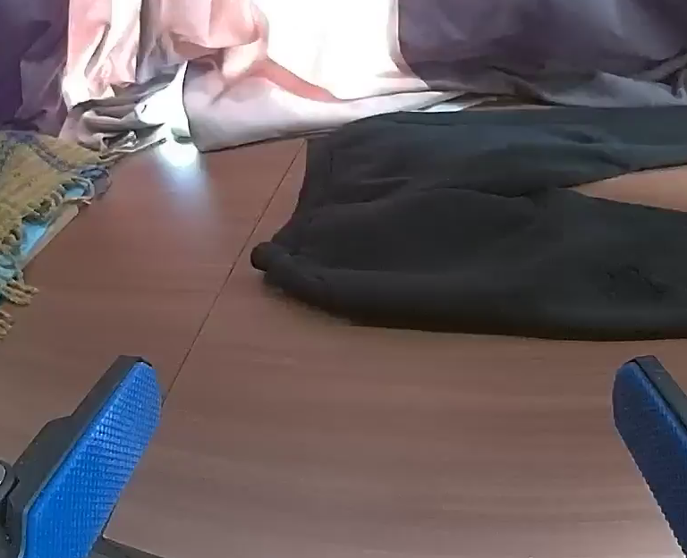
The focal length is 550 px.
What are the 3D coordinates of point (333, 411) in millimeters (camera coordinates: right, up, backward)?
(-8, -94, -383)

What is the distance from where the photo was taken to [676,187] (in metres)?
0.495

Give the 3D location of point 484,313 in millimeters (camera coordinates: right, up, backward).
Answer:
(105, -27, -405)

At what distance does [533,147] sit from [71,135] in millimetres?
714

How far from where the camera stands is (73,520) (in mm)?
78

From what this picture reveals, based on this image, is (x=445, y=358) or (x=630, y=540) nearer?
(x=630, y=540)

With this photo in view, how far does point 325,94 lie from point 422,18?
0.168m

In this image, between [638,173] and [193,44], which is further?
[193,44]

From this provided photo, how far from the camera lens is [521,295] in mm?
400

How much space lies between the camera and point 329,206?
53.1 cm

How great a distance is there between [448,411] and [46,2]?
77.1 cm

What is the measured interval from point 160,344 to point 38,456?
399 mm

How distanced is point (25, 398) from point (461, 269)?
402mm

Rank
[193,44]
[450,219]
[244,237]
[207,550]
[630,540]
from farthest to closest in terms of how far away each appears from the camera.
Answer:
[193,44] > [244,237] > [450,219] > [207,550] > [630,540]

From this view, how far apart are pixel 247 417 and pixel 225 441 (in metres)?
0.025

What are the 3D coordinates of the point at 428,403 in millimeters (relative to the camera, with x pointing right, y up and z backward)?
(57, -87, -373)

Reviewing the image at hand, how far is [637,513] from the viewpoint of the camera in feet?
0.905

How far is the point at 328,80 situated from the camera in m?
0.704

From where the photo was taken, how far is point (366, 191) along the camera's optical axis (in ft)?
1.779

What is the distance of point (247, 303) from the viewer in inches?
19.10

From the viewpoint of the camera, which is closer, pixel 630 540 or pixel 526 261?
pixel 630 540

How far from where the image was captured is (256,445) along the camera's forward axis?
0.371m

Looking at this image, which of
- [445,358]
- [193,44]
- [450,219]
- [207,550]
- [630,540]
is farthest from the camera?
[193,44]
